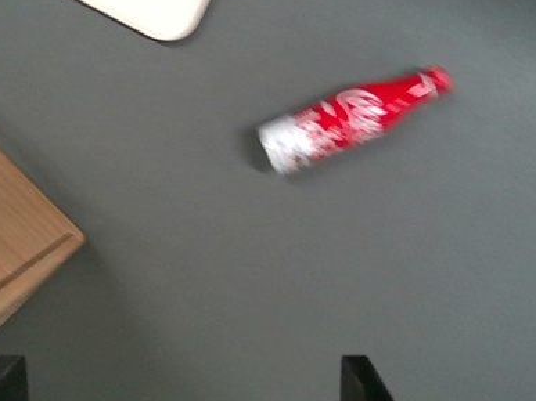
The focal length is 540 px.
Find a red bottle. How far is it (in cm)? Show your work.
Position in the image: (348, 119)
Opposite edges: (267, 153), (450, 76)
Span in pixels = √((450 - 267)² + (153 - 76)²) = 199 px
True span ≈ 19.3 cm
Distance from the camera = focal length × true span / span in pixels = 540 × 19.3 / 199 = 52.4 cm
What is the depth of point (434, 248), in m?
0.585
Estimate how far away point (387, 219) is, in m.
0.583
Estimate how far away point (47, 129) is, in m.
0.592
